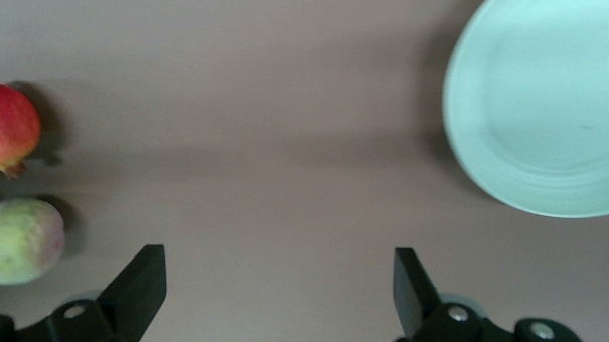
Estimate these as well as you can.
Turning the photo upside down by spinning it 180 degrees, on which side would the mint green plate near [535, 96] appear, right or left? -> Left
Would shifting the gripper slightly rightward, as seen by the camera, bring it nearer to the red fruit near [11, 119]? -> No
